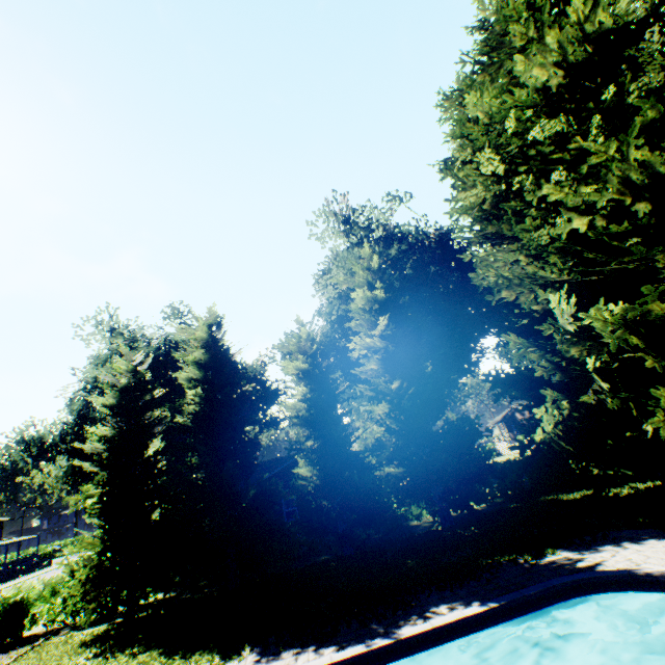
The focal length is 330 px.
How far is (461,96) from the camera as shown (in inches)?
774

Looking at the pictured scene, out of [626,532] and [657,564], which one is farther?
[626,532]

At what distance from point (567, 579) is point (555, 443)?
5217 millimetres

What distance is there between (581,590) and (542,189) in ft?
44.5

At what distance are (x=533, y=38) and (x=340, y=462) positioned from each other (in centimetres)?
1935

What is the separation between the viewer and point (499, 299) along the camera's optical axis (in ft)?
55.3

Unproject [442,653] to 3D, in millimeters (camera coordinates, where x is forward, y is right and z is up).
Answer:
(7809, 2574, -7528)

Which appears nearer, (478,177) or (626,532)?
(626,532)

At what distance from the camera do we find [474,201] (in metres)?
17.2

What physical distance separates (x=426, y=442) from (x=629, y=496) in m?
8.55

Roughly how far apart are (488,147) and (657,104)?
8.31 m

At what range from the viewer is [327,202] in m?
29.9

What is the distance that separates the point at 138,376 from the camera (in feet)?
54.4

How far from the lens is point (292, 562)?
17.1 metres

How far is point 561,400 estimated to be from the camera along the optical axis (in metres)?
12.8

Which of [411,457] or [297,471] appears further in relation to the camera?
[297,471]

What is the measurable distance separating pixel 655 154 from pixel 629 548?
11.6 metres

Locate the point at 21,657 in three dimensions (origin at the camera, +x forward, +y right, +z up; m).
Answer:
(12.64, -11.83, -12.34)

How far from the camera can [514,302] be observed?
15.2 m

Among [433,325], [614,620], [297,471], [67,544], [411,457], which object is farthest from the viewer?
[67,544]

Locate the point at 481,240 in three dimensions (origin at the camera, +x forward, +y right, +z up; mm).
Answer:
(17812, 7988, 4926)

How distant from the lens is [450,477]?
17078 mm

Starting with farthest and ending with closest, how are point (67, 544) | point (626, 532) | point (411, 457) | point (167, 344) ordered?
point (67, 544), point (167, 344), point (411, 457), point (626, 532)
